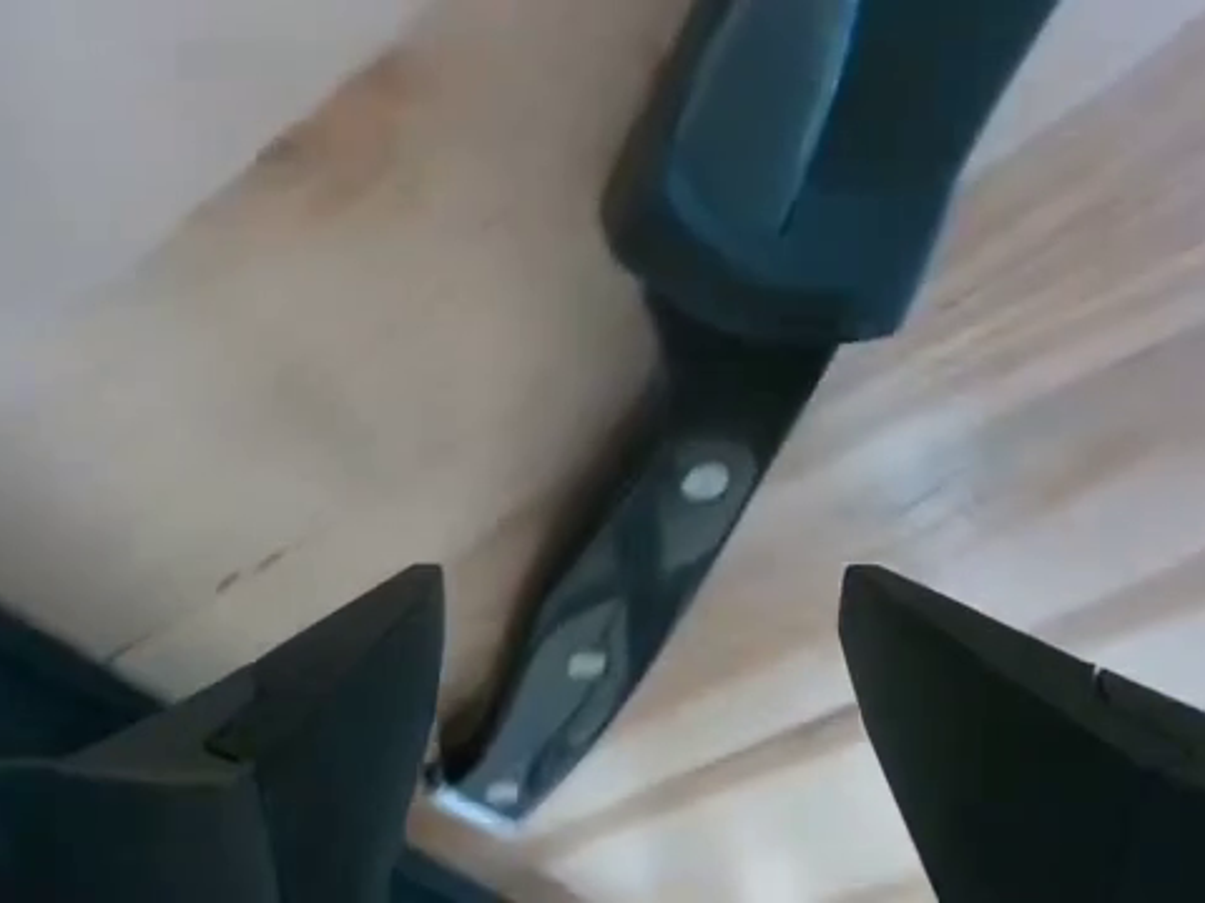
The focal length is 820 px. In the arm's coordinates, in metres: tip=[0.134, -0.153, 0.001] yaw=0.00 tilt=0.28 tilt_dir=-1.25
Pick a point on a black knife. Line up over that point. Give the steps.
Black knife: at (628, 590)
Spot straight below the gripper: (646, 551)
Gap right in the picture ~ -0.002 m
Gap up in the picture ~ -0.008 m
Picture right, in the arm's axes = (cos(yaw), sin(yaw)) = (cos(0.00), sin(0.00)) = (1.000, 0.000)
Picture up, in the arm's axes = (-sin(yaw), cos(yaw)) = (0.000, 1.000)
Move = gap right * picture right + gap up * picture up = -0.002 * (1.000, 0.000) + (-0.008) * (0.000, 1.000) = (-0.002, -0.008) m
New position = tip + move = (0.134, -0.153) + (-0.002, -0.008) = (0.132, -0.161) m
Distance to move = sqrt((-0.002)**2 + (-0.008)**2) = 0.008 m
Lined up to begin with (within 0.02 m)? 0.008 < 0.02, so yes
